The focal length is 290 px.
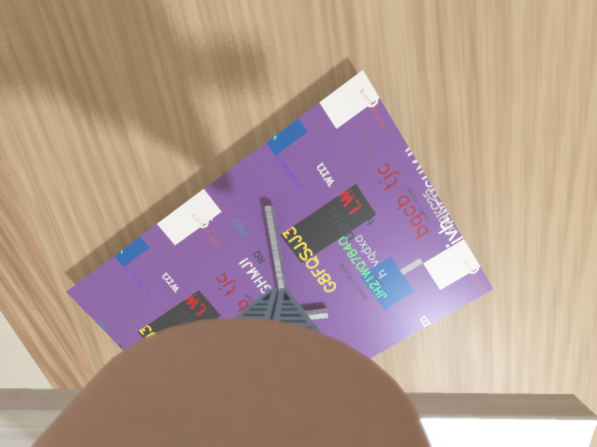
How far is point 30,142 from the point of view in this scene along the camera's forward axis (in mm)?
155

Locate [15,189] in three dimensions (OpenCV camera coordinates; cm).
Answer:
(-15.6, -1.9, 16.2)

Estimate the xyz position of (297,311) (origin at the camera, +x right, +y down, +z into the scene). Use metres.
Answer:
(0.000, 0.028, 0.093)

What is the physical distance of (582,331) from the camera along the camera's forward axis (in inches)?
6.94

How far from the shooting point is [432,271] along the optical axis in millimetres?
158

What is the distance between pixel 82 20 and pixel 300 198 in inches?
5.29

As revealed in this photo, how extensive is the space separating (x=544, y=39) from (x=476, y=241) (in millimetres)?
102

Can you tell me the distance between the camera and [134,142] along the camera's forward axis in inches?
6.05

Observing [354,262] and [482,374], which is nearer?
[354,262]

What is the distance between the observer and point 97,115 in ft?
0.494

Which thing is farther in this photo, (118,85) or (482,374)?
(482,374)

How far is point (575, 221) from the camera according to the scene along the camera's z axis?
16.0cm

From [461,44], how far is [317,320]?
15.8 centimetres

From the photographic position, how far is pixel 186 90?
14.7cm

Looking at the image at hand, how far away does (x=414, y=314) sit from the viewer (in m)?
0.165

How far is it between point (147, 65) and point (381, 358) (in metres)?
0.209
